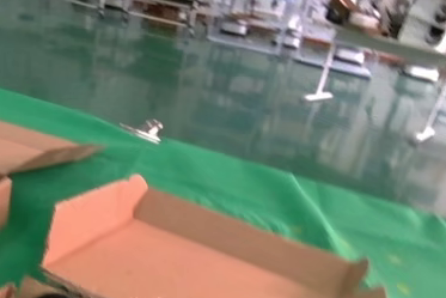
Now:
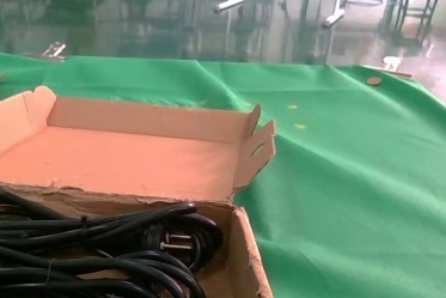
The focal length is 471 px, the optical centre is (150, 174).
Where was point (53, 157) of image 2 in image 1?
[135, 262]
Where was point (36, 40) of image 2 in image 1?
[119, 87]
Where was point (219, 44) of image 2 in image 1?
[296, 134]
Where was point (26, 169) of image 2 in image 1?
[108, 273]
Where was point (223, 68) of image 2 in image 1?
[320, 192]
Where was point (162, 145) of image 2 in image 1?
[250, 276]
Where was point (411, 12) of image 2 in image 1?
out of view
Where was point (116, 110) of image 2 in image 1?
[207, 220]
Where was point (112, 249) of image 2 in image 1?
out of view
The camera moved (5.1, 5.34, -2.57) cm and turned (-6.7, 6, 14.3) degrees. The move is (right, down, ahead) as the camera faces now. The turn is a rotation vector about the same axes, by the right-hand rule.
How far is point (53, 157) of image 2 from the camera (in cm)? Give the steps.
Same point in image 1: (135, 262)
Lens distortion: small
Without the rotation = (135, 262) rotated by (6.7, -6, -14.3) degrees = (102, 214)
Disparity in y = 214 - 157 = 57 px
Pixels from centre = 214 - 174 = 40 px
Depth = (focal length * move down - pixels from centre * move ahead) / disparity = (471 * 5.34 - 40 * (-2.57)) / 57 = (2515.14 - (-102.8)) / 57 = 2617.94 / 57 = 45.9 cm
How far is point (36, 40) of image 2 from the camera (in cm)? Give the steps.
Same point in image 1: (119, 87)
Lens distortion: small
Without the rotation = (119, 87) rotated by (6.7, -6, -14.3) degrees = (39, 45)
Disparity in y = 45 - 40 = 5 px, too small to triangulate
Estimated depth ≈ 327.5 cm
